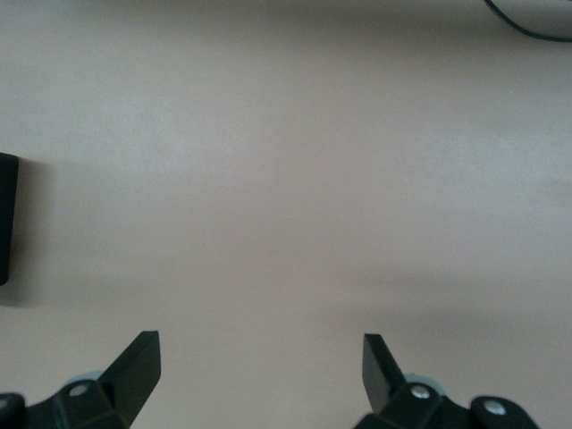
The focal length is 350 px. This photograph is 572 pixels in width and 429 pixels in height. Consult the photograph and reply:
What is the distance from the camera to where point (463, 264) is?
576 millimetres

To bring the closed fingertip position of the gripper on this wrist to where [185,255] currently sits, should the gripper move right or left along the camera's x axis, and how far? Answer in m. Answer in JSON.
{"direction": "left", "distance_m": 0.162}

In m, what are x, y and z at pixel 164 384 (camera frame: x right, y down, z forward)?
(-0.215, 0.292, 0.594)

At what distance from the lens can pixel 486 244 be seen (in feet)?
1.88

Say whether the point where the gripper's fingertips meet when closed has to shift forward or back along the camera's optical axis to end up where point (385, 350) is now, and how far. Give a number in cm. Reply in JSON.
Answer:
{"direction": "back", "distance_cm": 3.5}

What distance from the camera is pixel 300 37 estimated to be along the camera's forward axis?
0.56m

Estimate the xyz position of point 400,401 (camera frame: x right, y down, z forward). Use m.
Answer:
(0.033, 0.055, 0.101)

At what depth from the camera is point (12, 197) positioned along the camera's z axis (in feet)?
1.84

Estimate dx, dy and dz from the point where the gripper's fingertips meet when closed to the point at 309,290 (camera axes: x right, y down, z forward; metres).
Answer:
(0.047, 0.066, 0.418)

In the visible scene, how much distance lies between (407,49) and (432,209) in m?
0.26

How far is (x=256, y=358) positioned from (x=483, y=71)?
1.991 ft

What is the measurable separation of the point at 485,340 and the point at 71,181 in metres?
0.75

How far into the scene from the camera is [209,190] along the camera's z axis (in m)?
0.57

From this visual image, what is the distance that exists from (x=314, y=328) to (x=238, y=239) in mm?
199

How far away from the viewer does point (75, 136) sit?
56.9 cm

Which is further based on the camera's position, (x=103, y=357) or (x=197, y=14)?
(x=103, y=357)

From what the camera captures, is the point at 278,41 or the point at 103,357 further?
the point at 103,357

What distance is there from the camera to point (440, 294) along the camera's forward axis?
0.58 m

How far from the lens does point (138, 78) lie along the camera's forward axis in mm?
562

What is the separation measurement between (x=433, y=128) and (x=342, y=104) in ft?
0.50

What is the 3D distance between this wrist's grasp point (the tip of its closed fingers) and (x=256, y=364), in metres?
0.47

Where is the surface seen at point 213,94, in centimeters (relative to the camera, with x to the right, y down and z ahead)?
(-12.2, -19.8, 56.2)

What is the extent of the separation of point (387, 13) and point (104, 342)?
72.4 cm

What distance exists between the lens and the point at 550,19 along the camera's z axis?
54.6cm
